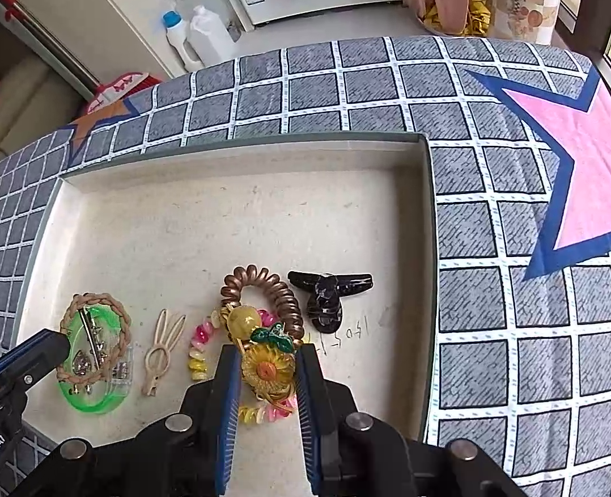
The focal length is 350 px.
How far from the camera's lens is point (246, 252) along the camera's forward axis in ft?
0.677

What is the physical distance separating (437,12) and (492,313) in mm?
1127

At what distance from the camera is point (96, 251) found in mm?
242

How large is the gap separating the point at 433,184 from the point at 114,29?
3.629 feet

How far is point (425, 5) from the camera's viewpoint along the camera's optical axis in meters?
0.897

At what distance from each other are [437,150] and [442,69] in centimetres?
7.7

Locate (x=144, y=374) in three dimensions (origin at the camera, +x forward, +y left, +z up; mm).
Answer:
(193, 101, -80)

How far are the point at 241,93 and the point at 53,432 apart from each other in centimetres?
30.4

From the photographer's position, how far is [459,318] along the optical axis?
16.7 centimetres

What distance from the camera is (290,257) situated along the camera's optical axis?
0.651 feet

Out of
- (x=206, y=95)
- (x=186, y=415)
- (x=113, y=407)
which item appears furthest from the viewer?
(x=206, y=95)

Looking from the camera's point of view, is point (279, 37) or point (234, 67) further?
point (279, 37)

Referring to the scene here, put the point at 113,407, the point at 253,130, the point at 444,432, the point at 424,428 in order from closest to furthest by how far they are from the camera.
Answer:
the point at 424,428
the point at 444,432
the point at 113,407
the point at 253,130

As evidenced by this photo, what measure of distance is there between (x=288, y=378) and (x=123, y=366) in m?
0.136

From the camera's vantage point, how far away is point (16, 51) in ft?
2.672

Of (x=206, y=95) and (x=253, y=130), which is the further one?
(x=206, y=95)

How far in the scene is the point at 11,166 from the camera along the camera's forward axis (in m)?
0.353

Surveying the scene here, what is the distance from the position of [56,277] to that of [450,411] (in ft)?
1.006

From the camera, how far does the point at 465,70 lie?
217 mm

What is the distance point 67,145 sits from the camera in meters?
0.311

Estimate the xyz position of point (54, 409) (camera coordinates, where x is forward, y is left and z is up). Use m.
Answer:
(0.201, 0.196, -0.127)

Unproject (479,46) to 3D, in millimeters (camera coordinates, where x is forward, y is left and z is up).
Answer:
(222, -145, 163)

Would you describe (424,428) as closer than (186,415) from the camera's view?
No
